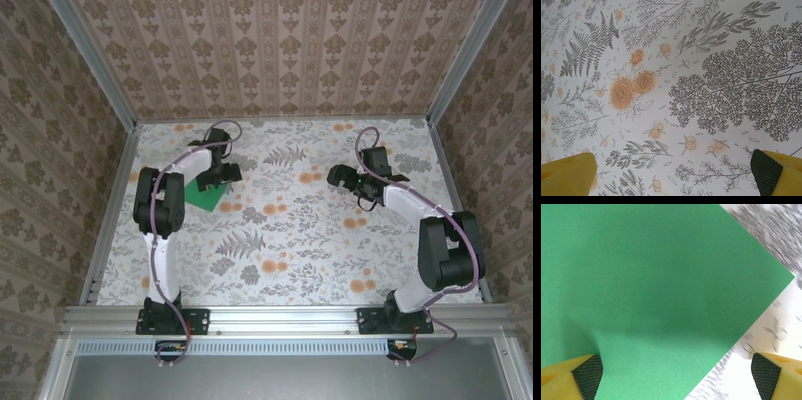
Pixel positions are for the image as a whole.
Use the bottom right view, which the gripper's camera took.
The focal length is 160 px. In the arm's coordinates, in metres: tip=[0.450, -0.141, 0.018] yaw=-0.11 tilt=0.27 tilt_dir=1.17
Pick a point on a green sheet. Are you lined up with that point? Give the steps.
Green sheet: pixel (655, 285)
Going straight down, the gripper lands at: (675, 360)
Gap right in the image ≈ -0.011 m
Gap up in the image ≈ 0.045 m
Image right, in the arm's axes = (cos(yaw), sin(yaw)) = (cos(-0.11), sin(-0.11)) = (0.994, -0.110)
Image up, in the arm's axes = (-sin(yaw), cos(yaw)) = (0.110, 0.994)
Move = gap right × image right + gap up × image up = -0.011 × (0.994, -0.110) + 0.045 × (0.110, 0.994) = (-0.006, 0.046) m
Goal = tip + move = (0.450, -0.141) + (-0.006, 0.046) = (0.444, -0.095) m
Length of the move = √((-0.006)² + 0.046²) = 0.046 m
Lined up (within 0.02 m)? 0.046 ≥ 0.02, so no
